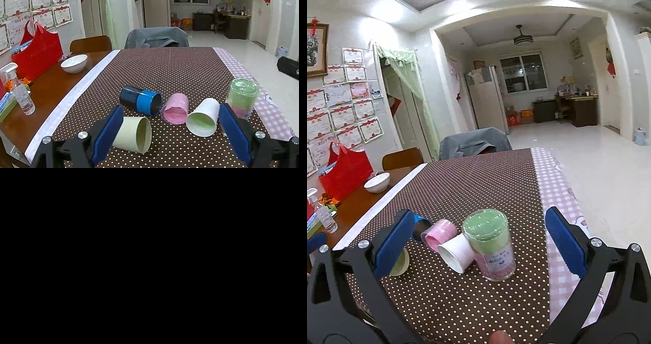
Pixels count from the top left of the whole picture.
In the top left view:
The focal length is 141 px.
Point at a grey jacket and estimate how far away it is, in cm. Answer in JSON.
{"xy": [157, 38], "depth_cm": 111.4}
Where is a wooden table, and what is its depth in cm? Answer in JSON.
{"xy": [51, 85], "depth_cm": 51.3}
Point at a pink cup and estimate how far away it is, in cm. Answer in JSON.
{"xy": [175, 109], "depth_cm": 34.0}
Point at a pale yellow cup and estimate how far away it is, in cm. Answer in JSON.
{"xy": [134, 134], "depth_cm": 23.2}
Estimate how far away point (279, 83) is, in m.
1.68
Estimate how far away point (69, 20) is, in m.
1.16
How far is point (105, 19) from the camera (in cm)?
219.4
